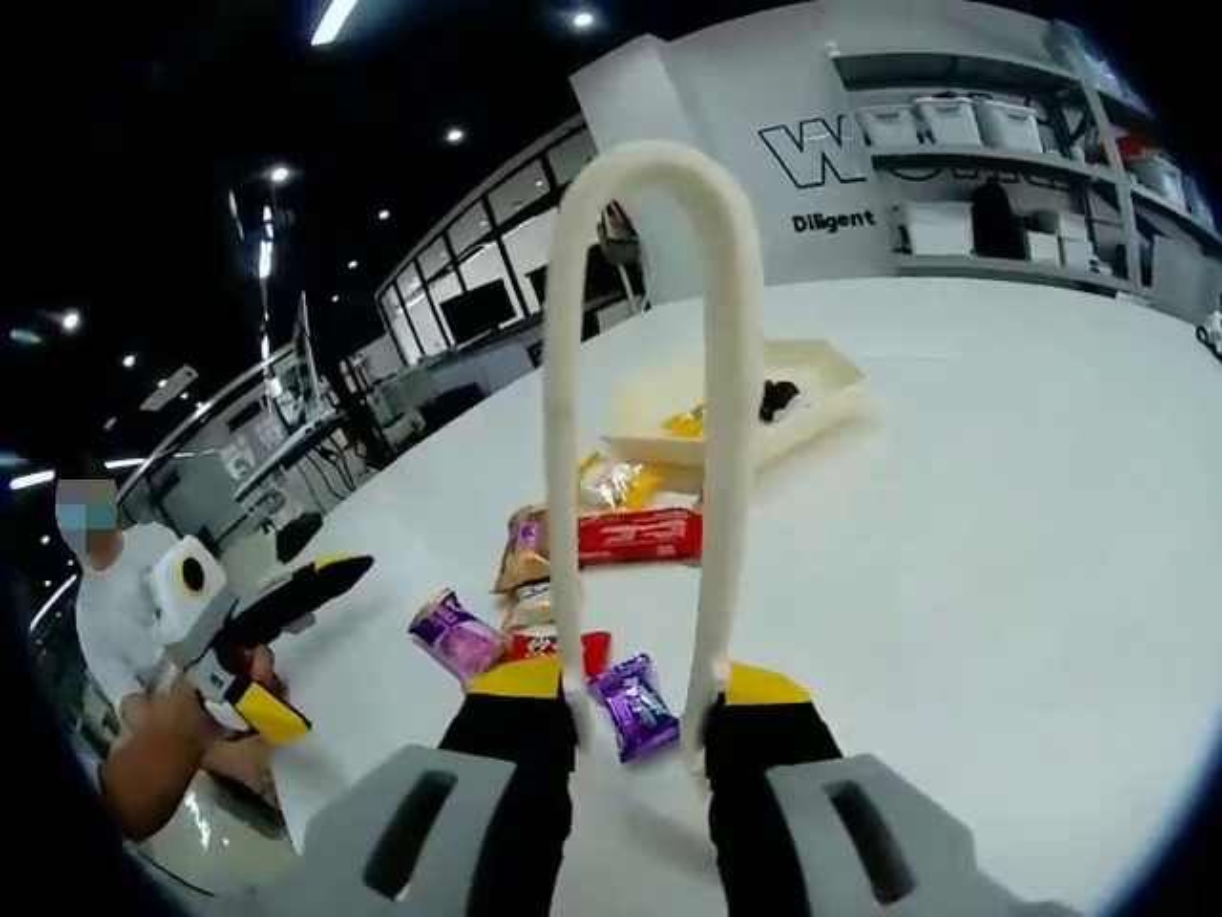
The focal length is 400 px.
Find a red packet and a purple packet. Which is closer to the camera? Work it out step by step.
Red packet: pixel (655, 533), depth ≈ 20.6 cm
Purple packet: pixel (646, 726), depth ≈ 12.1 cm
Depths: 12.1 < 20.6
Answer: purple packet
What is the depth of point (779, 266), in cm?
221.3
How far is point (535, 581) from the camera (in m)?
0.210
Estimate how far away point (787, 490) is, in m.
0.222
